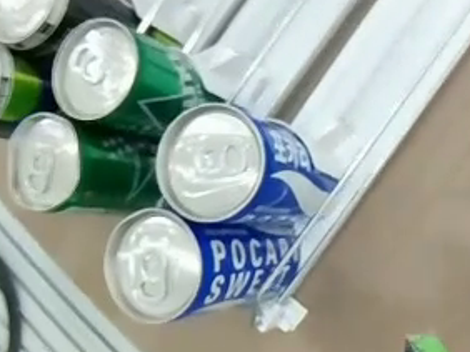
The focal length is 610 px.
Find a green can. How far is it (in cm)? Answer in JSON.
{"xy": [65, 165], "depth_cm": 28.5}
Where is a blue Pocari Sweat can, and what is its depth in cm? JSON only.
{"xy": [232, 165], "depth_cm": 25.5}
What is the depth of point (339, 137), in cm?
37.5
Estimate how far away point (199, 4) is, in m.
0.416
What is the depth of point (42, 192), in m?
0.289
